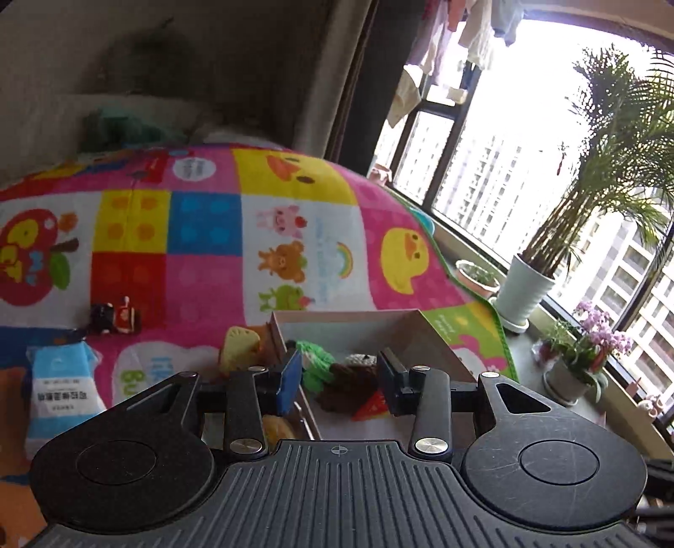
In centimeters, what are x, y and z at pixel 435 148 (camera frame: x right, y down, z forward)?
(90.9, -122.1, 268.6)

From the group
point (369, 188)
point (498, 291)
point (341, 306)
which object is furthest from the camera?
point (498, 291)

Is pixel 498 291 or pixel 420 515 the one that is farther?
pixel 498 291

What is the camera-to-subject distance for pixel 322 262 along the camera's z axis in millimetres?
459

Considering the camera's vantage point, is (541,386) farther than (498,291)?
No

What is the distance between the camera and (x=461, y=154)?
2443mm

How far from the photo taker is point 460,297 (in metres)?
0.572

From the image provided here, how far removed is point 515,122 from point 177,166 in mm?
2431

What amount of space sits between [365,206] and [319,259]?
0.142 m

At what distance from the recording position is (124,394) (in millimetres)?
234

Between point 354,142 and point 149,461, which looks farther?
point 354,142

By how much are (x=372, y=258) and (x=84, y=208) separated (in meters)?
0.439

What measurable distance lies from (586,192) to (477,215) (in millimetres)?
1126

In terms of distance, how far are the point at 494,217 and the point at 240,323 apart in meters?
2.382

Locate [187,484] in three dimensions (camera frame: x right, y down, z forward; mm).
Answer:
(-29, 40, 46)

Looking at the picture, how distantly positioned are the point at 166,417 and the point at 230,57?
1250 millimetres

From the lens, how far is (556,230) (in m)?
1.474

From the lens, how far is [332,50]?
25.85 inches

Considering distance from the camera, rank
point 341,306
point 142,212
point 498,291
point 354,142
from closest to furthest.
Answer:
point 142,212 < point 341,306 < point 354,142 < point 498,291

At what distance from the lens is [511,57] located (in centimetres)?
163.0

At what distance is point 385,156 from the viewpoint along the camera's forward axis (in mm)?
3314

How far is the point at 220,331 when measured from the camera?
1.148 ft

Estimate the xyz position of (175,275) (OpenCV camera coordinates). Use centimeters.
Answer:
(-19.8, -0.3, 34.7)
